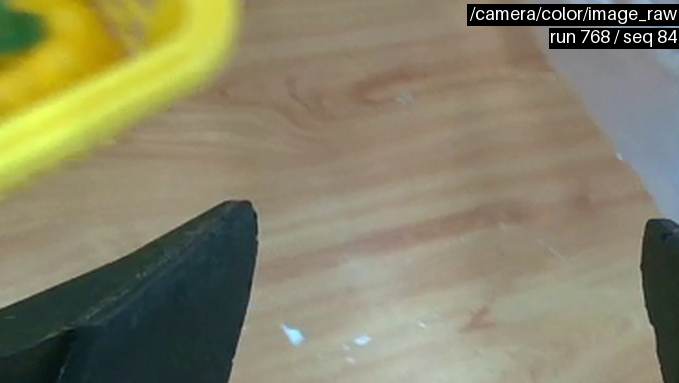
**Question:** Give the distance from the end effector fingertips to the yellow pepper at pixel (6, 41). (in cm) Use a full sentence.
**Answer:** The gap from the gripper tips to the yellow pepper at pixel (6, 41) is around 24.4cm.

